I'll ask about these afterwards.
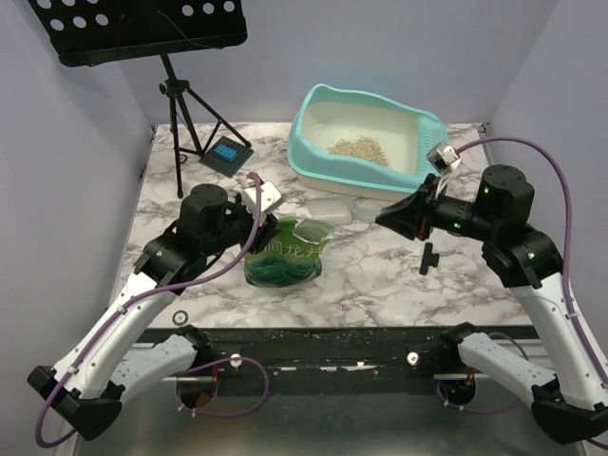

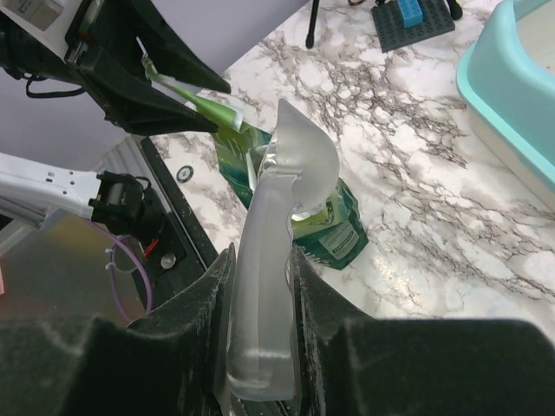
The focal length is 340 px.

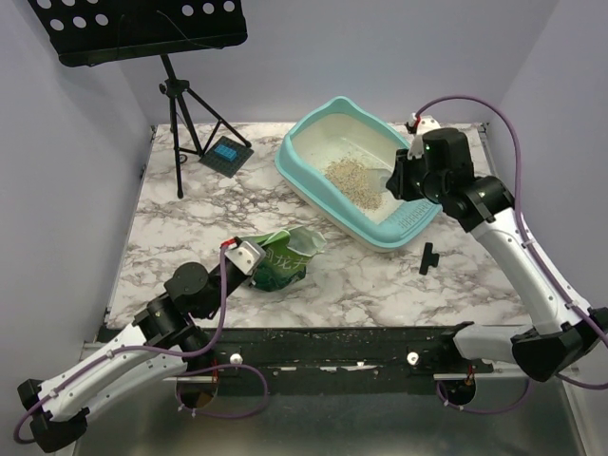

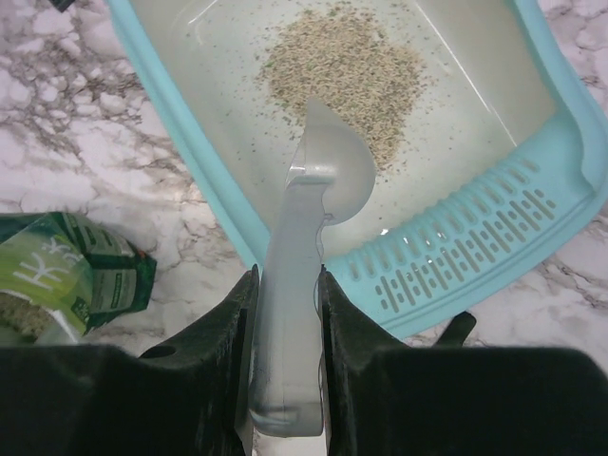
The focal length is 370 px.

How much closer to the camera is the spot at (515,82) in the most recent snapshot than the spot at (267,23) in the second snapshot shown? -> 43.6 centimetres.
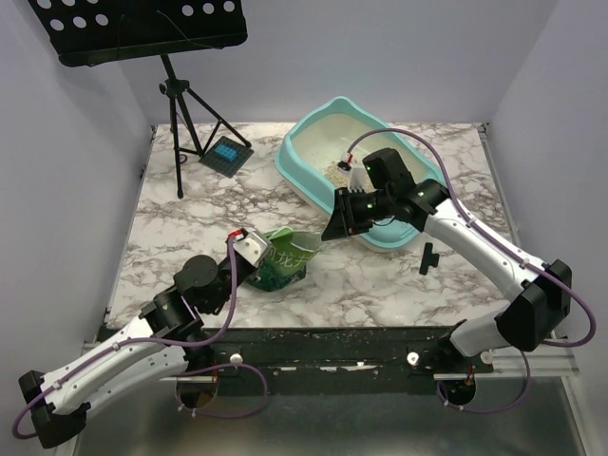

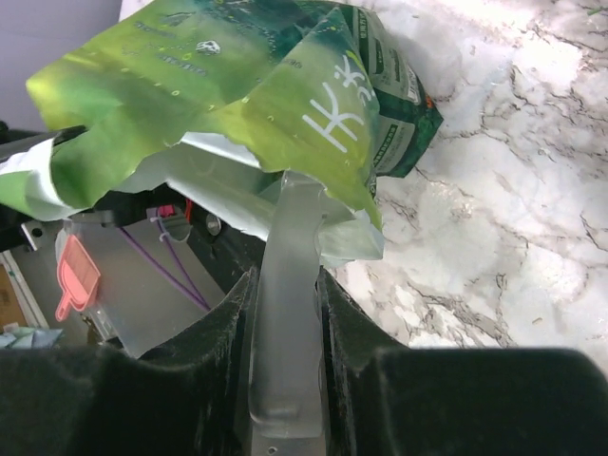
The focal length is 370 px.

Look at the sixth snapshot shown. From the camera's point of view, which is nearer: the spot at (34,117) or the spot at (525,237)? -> The spot at (525,237).
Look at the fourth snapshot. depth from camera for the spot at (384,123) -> Roughly 42.3 centimetres.
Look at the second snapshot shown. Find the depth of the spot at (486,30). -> Roughly 38.9 centimetres.
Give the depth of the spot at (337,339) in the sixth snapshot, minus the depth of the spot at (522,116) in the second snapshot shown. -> -28.9 centimetres.
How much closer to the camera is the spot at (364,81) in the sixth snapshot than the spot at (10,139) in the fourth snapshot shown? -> 27.0 centimetres.
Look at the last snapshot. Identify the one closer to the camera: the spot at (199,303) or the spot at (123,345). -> The spot at (199,303).
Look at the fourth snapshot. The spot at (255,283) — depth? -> Roughly 12.8 centimetres.
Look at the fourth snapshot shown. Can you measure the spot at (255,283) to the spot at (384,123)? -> Roughly 34.3 centimetres.
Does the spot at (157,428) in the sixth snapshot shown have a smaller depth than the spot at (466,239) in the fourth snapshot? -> Yes.
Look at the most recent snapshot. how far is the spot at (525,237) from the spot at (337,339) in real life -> Roughly 25.4 centimetres.
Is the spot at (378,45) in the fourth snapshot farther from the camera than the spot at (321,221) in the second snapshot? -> Yes.
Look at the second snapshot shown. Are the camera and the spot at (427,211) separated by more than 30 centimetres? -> Yes.
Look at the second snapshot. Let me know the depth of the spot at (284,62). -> Roughly 73.2 centimetres.
